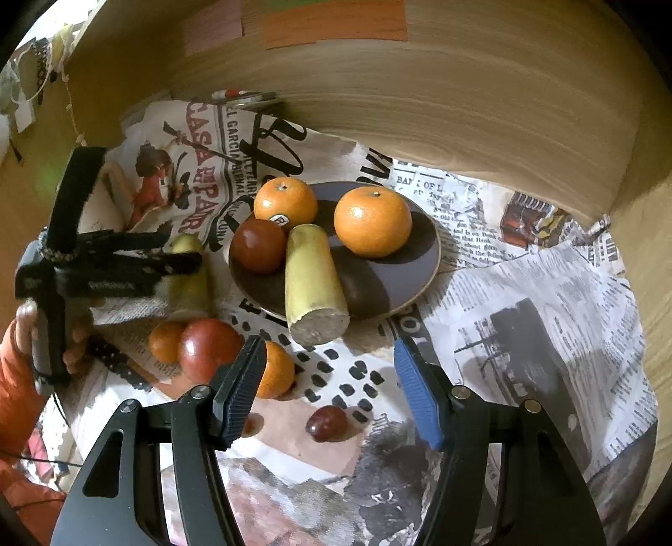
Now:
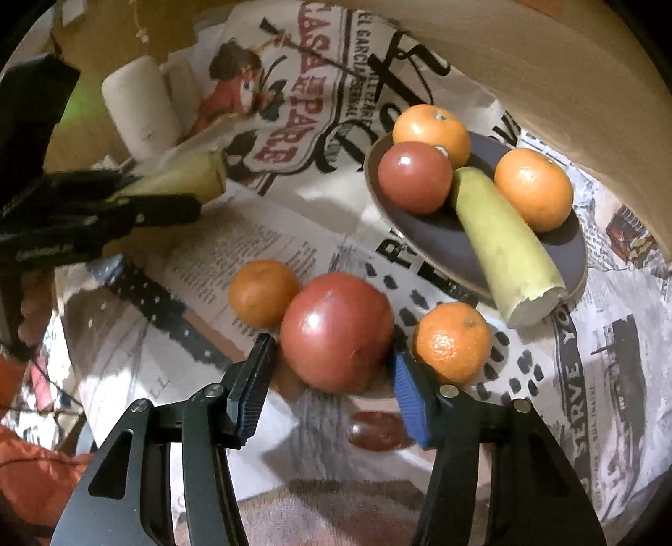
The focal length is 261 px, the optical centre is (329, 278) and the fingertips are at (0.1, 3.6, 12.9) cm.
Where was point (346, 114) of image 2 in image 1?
[237, 192]
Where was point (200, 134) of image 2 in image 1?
[135, 227]
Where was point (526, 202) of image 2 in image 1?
[352, 238]
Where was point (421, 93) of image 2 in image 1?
[290, 159]
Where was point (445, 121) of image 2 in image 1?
[286, 190]
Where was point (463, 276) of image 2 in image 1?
[282, 313]
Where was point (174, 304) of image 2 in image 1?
[122, 356]
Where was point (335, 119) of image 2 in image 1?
[229, 199]
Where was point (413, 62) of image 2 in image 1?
[275, 136]
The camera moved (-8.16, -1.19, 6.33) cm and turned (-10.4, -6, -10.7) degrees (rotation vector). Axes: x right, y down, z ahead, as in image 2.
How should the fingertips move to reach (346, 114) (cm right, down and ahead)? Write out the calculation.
In image 1: (237, 192)
Lens distortion: too large to triangulate
Estimated depth ≈ 24.5 cm
Right of the camera ≈ 1.9 cm
Down from the camera ≈ -18.1 cm
Offset = (right, down, depth) − fingertips = (1.9, -18.1, 24.5) − (0.1, 3.6, 12.9) = (1.8, -21.7, 11.6) cm
Between the fingers? no
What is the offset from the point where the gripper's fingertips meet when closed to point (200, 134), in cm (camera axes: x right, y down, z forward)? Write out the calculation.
In image 1: (135, 227)
Lens distortion: too large to triangulate
Estimated depth ≈ 23.3 cm
Right of the camera ≈ -14.4 cm
Down from the camera ≈ -16.1 cm
Offset = (right, down, depth) − fingertips = (-14.4, -16.1, 23.3) − (0.1, 3.6, 12.9) = (-14.5, -19.7, 10.4) cm
Between the fingers? no
